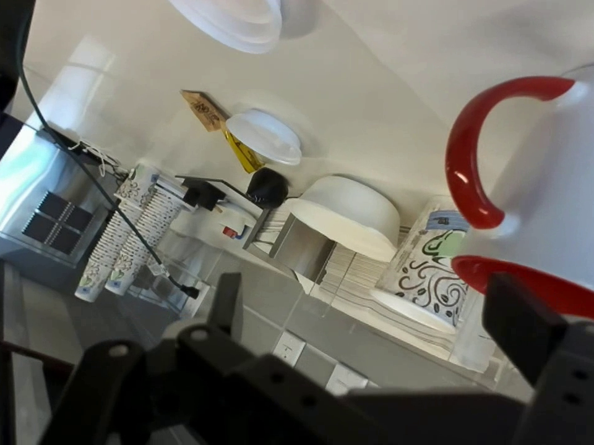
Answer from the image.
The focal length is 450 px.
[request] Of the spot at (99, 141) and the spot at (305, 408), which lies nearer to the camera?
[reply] the spot at (305, 408)
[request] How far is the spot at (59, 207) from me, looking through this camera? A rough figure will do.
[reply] 77 inches
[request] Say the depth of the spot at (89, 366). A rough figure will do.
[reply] 4 inches
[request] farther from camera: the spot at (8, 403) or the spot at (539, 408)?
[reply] the spot at (8, 403)
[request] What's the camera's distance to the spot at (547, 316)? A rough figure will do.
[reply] 5 inches
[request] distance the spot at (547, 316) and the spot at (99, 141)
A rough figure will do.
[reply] 56 inches
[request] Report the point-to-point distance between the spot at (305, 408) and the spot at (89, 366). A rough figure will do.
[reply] 2 inches
